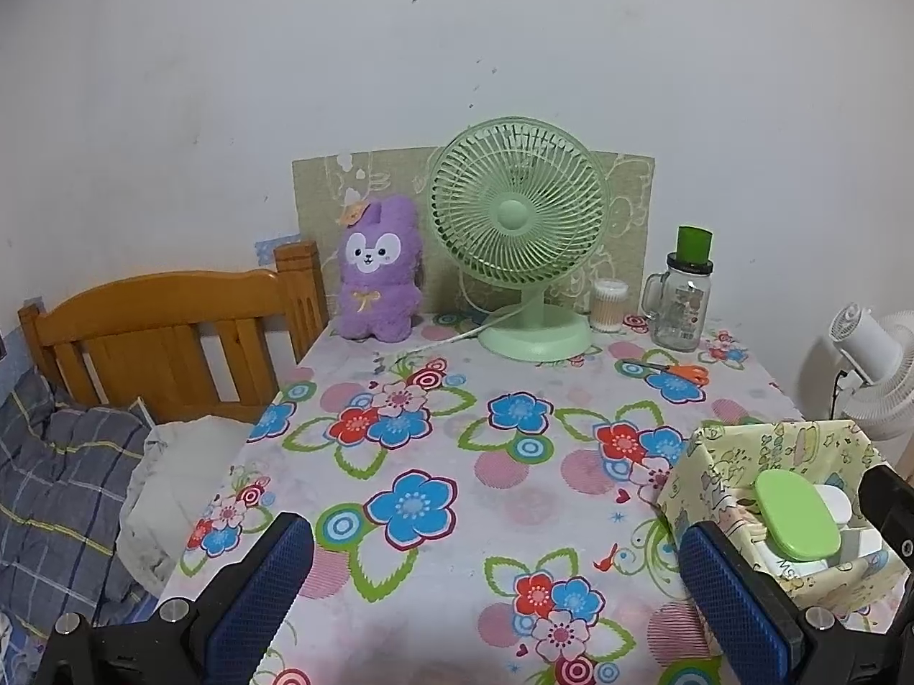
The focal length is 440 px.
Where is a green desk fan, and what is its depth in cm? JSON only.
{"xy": [518, 198], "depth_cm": 45.7}
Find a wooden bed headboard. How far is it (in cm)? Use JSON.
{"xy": [135, 328], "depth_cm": 70.4}
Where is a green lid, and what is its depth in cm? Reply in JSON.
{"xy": [802, 529], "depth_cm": 25.7}
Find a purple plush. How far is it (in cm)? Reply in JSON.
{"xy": [379, 253], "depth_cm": 62.4}
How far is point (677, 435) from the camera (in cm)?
47.1
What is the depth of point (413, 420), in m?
0.501
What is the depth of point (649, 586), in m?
0.311
